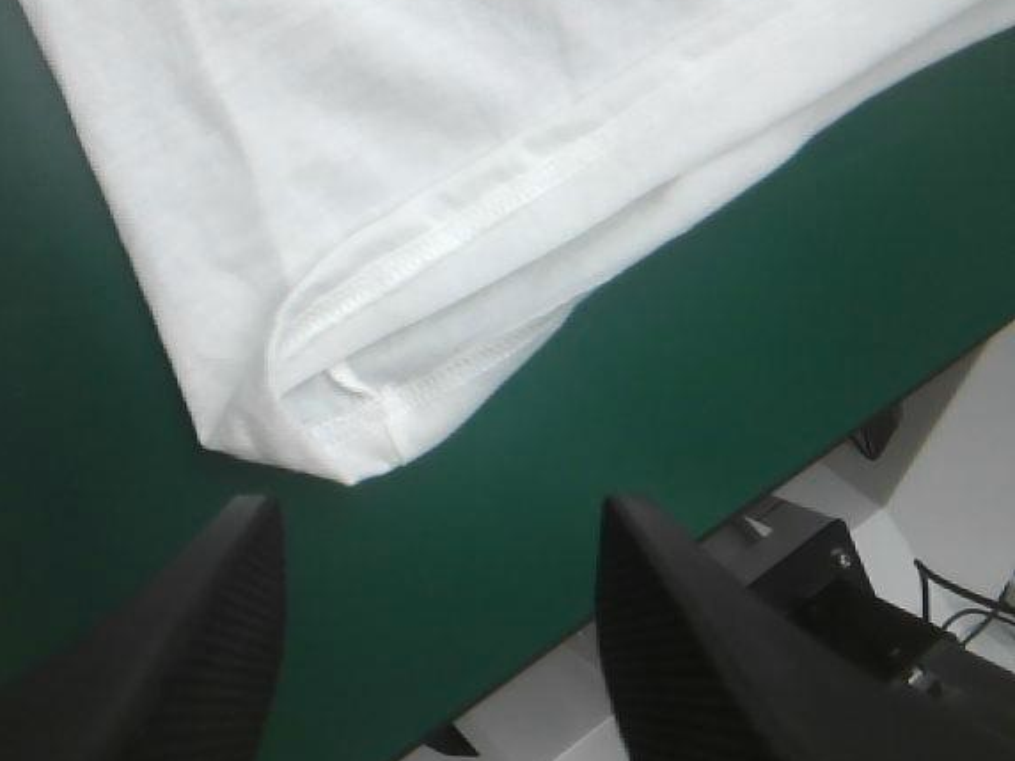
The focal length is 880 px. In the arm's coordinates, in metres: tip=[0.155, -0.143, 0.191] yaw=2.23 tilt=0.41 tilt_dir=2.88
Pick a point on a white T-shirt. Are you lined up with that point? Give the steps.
White T-shirt: pixel (373, 158)
Spot straight below the gripper: (302, 405)
Offset right in the picture ≈ 0.021 m
Offset up in the picture ≈ 0.062 m
Picture right, in the arm's axes = (cos(yaw), sin(yaw)) = (cos(2.23), sin(2.23)) = (-0.612, 0.790)
Picture up, in the arm's axes = (-sin(yaw), cos(yaw)) = (-0.790, -0.612)
Move = offset right × picture right + offset up × picture up = 0.021 × (-0.612, 0.790) + 0.062 × (-0.790, -0.612) = (-0.062, -0.021) m
Target = tip + move = (0.155, -0.143) + (-0.062, -0.021) = (0.093, -0.164) m
Length of the move = √((-0.062)² + (-0.021)²) = 0.065 m
Lined up (within 0.02 m)? 0.065 ≥ 0.02, so no
